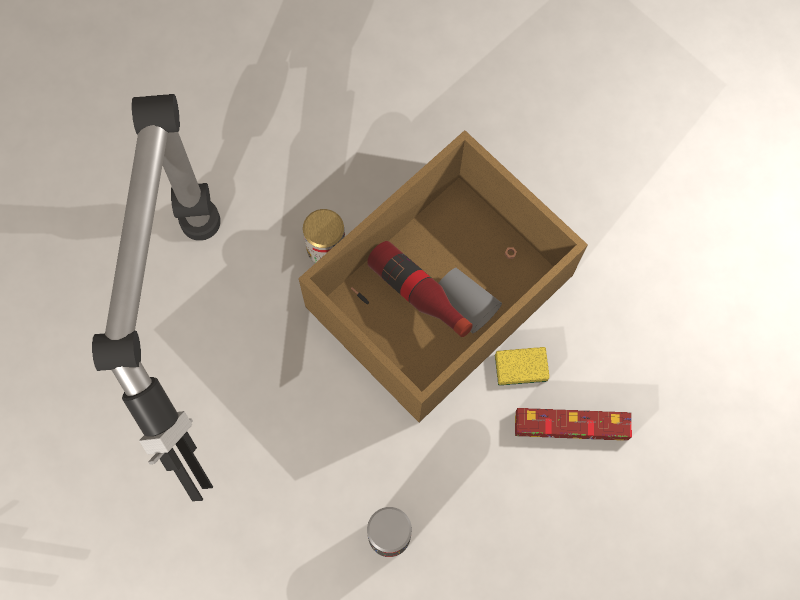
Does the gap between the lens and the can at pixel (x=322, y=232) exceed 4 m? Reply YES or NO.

NO.

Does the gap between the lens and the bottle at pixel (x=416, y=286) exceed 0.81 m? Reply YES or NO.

YES.

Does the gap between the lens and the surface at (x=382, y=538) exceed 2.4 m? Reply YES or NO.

NO.

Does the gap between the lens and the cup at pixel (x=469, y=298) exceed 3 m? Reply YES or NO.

NO.

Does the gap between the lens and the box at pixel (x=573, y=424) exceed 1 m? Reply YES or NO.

YES.

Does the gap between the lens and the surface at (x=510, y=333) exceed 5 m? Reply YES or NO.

NO.

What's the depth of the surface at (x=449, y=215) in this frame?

Around 2.13 m.

